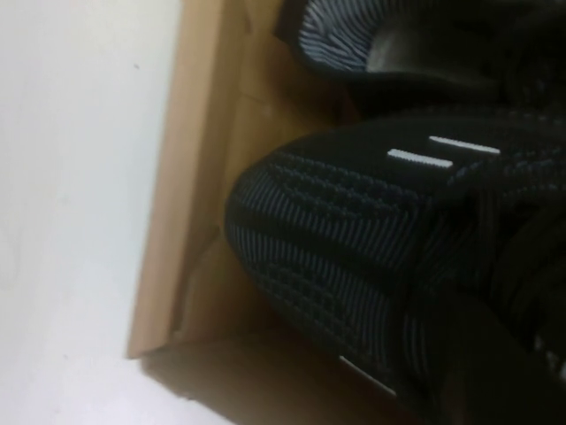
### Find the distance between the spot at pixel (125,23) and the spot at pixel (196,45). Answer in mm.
From the spot at pixel (125,23) to the spot at pixel (196,45) it is 297 mm.

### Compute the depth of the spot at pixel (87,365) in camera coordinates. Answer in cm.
Measured from the camera, the spot at pixel (87,365) is 48.8 cm away.

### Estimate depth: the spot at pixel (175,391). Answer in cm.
The spot at pixel (175,391) is at a depth of 22.1 cm.

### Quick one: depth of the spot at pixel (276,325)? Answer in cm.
The distance between the lens and the spot at pixel (276,325) is 30.3 cm.

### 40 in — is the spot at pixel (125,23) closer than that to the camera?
yes

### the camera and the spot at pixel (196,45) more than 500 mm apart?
no

